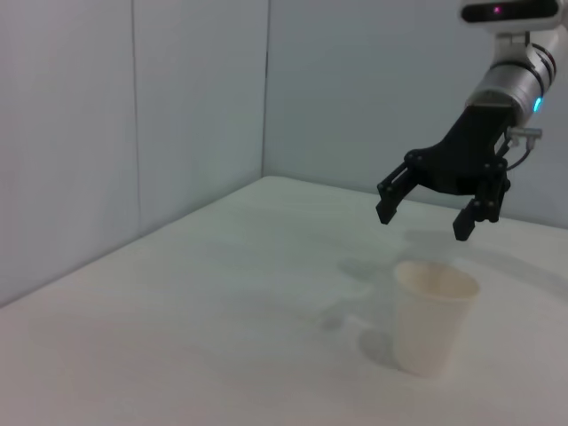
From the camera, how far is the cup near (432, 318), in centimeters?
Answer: 43.9
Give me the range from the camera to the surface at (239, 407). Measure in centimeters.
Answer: 40.6
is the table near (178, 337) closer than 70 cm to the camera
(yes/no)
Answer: Yes
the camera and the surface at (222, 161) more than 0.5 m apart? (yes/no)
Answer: Yes
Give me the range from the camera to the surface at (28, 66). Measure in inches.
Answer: 19.2
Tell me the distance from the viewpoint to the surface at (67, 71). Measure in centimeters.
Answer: 52.8
